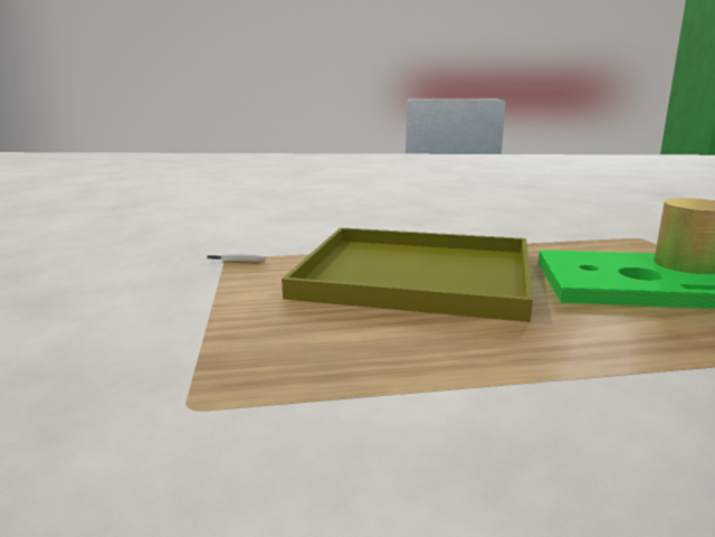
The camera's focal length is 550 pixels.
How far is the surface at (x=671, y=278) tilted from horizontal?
About 0 degrees
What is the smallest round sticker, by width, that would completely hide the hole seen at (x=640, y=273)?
About 3.0 centimetres
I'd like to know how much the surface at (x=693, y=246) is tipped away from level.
About 90 degrees
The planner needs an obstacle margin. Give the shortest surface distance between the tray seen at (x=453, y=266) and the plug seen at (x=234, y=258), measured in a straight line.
About 4.5 centimetres
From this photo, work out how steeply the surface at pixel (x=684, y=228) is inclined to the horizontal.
About 90 degrees
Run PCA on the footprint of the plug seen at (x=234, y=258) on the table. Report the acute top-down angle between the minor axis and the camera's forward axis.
About 8 degrees
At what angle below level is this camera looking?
About 19 degrees
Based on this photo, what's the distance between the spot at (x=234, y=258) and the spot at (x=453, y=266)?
About 18.3 centimetres
